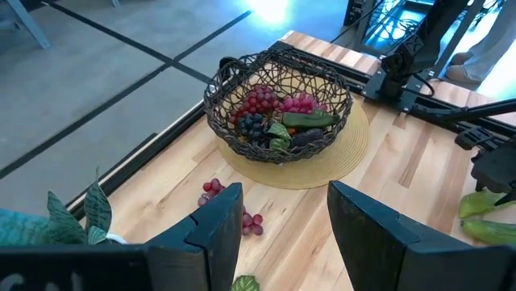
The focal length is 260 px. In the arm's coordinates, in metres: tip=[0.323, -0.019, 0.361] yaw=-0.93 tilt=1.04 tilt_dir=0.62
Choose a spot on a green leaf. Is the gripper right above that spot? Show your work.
Green leaf: at (67, 233)
Where the gripper would land: below the picture
Gap right in the picture ~ -0.237 m
Gap up in the picture ~ 0.065 m
Picture right, in the arm's axes = (cos(yaw), sin(yaw)) = (cos(-0.93), sin(-0.93)) = (0.598, -0.802)
Picture up, in the arm's axes = (-sin(yaw), cos(yaw)) = (0.802, 0.598)
Move = gap right * picture right + gap up * picture up = -0.237 * (0.598, -0.802) + 0.065 * (0.802, 0.598) = (-0.090, 0.229) m
Goal = tip + move = (0.323, -0.019) + (-0.090, 0.229) = (0.233, 0.210) m
Length of the move = sqrt((-0.090)**2 + 0.229**2) = 0.246 m
Lined up (within 0.02 m)? 0.246 >= 0.02, so no
